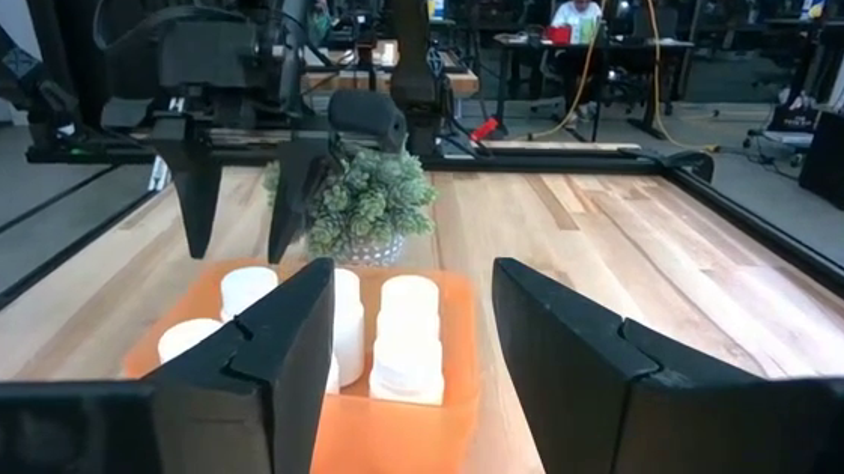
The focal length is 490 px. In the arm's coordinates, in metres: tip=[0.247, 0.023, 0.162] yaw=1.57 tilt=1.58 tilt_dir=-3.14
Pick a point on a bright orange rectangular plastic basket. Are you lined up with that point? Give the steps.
Bright orange rectangular plastic basket: pixel (382, 437)
Where the gripper would land if lowered vertically: below the picture
Gap right in the picture ~ -0.013 m
Gap up in the picture ~ 0.085 m
Picture right, in the arm's axes = (cos(yaw), sin(yaw)) = (cos(1.57), sin(1.57)) = (0.001, 1.000)
Picture up, in the arm's axes = (-sin(yaw), cos(yaw)) = (-1.000, 0.001)
Move = gap right * picture right + gap up * picture up = -0.013 * (0.001, 1.000) + 0.085 * (-1.000, 0.001) = (-0.085, -0.013) m
Target = tip + move = (0.247, 0.023) + (-0.085, -0.013) = (0.162, 0.010) m
Length of the move = sqrt((-0.085)**2 + (-0.013)**2) = 0.086 m
Lined up (within 0.02 m)? 0.086 >= 0.02, so no
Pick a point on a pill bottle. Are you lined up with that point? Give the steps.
Pill bottle: pixel (181, 331)
Where the gripper would land if lowered vertically: below the picture
Gap right in the picture ~ -0.119 m
Gap up in the picture ~ 0.123 m
Picture right, in the arm's axes = (cos(yaw), sin(yaw)) = (cos(1.57), sin(1.57)) = (0.001, 1.000)
Picture up, in the arm's axes = (-sin(yaw), cos(yaw)) = (-1.000, 0.001)
Move = gap right * picture right + gap up * picture up = -0.119 * (0.001, 1.000) + 0.123 * (-1.000, 0.001) = (-0.123, -0.119) m
Target = tip + move = (0.247, 0.023) + (-0.123, -0.119) = (0.124, -0.096) m
Length of the move = sqrt((-0.123)**2 + (-0.119)**2) = 0.171 m
Lined up (within 0.02 m)? 0.171 >= 0.02, so no
